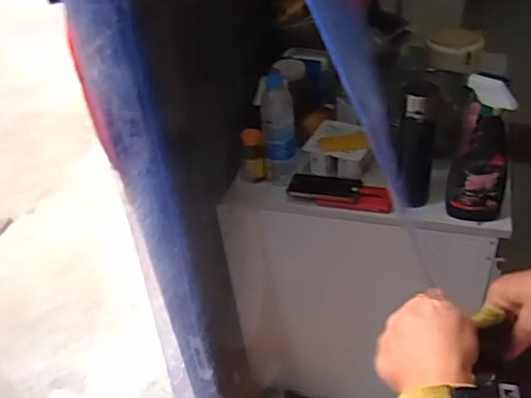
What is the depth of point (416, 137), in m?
0.94
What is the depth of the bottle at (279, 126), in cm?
106.3
